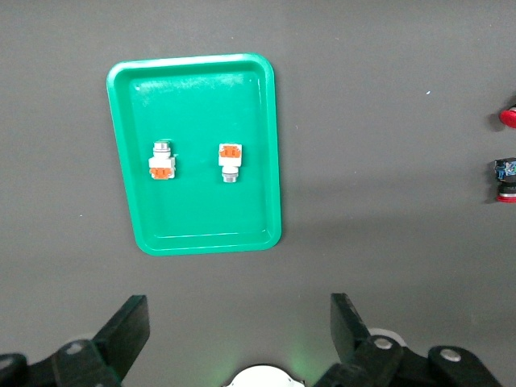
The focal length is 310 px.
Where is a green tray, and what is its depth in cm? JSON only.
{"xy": [199, 102], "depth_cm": 52.1}
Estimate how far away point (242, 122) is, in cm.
53.0
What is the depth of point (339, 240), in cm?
59.5
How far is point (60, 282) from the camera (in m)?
0.616
